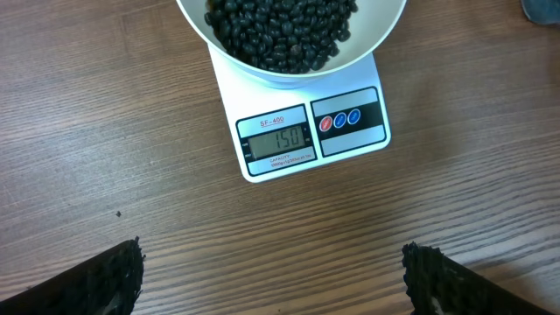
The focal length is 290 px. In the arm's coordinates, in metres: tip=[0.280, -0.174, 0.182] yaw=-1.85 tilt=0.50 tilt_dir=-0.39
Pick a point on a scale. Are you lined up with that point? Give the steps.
Scale: at (312, 131)
Spot straight below the gripper: (267, 198)
Error right in the image ~ 0.042 m
Error up in the image ~ 0.066 m
Image right, in the arm's axes = (cos(yaw), sin(yaw)) = (cos(-1.85), sin(-1.85)) = (-0.276, -0.961)
Image up, in the arm's axes = (-sin(yaw), cos(yaw)) = (0.961, -0.276)
Move = error right * image right + error up * image up = 0.042 * (-0.276, -0.961) + 0.066 * (0.961, -0.276) = (0.052, -0.059) m
Goal = tip + move = (0.280, -0.174) + (0.052, -0.059) = (0.332, -0.233) m
Length of the move = sqrt(0.052**2 + (-0.059)**2) = 0.079 m
Lined up (within 0.02 m)? 0.079 >= 0.02, so no
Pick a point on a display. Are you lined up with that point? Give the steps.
Display: at (279, 139)
Spot straight below the gripper: (267, 198)
Error right in the image ~ 0.010 m
Error up in the image ~ 0.058 m
Image right, in the arm's axes = (cos(yaw), sin(yaw)) = (cos(-1.85), sin(-1.85)) = (-0.276, -0.961)
Image up, in the arm's axes = (-sin(yaw), cos(yaw)) = (0.961, -0.276)
Move = error right * image right + error up * image up = 0.010 * (-0.276, -0.961) + 0.058 * (0.961, -0.276) = (0.053, -0.026) m
Goal = tip + move = (0.280, -0.174) + (0.053, -0.026) = (0.333, -0.200) m
Length of the move = sqrt(0.053**2 + (-0.026)**2) = 0.059 m
Lined up (within 0.02 m)? 0.059 >= 0.02, so no
